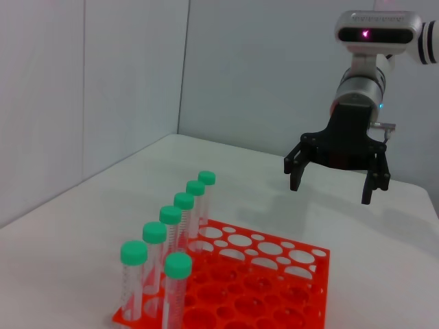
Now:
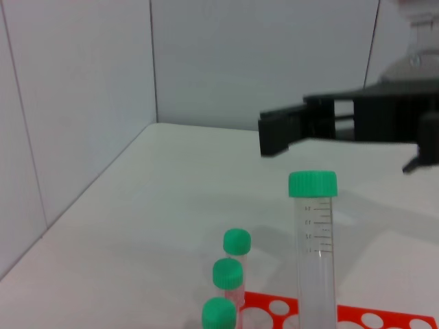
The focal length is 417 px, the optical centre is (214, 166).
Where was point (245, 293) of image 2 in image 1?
[208, 220]
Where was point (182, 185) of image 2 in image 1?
[186, 173]
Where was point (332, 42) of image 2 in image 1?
[318, 86]
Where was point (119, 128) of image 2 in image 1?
[146, 128]
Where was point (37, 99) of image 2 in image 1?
[94, 86]
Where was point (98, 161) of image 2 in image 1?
[126, 147]
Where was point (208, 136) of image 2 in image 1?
[215, 148]
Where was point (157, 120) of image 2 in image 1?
[177, 132]
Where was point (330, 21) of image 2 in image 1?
[318, 71]
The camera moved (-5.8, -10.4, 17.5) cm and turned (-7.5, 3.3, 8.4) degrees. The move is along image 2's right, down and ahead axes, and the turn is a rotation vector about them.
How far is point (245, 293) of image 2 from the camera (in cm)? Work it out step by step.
Same point in image 1: (208, 220)
Lens distortion: small
Without the rotation = (208, 220) rotated by (7.5, -3.3, -8.4) degrees = (188, 167)
Disparity in y = 167 - 293 = -126 px
Pixels from centre = 167 - 166 = 1 px
Depth = (focal length · move down - pixels from centre · move ahead) / disparity = (417 · (-10.4) - 1 · 17.5) / (-126) = (-4336.8 - 17.5) / (-126) = -4354.3 / (-126) = 34.6 cm
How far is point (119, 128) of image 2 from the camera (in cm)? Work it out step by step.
Same point in image 1: (146, 128)
Lens distortion: small
Without the rotation = (146, 128) rotated by (7.5, -3.3, -8.4) degrees = (110, 84)
Disparity in y = 84 - 128 = -44 px
Pixels from centre = 84 - 166 = -82 px
Depth = (focal length · move down - pixels from centre · move ahead) / disparity = (417 · (-10.4) - (-82) · 17.5) / (-44) = (-4336.8 - (-1435)) / (-44) = -2901.8 / (-44) = 66.0 cm
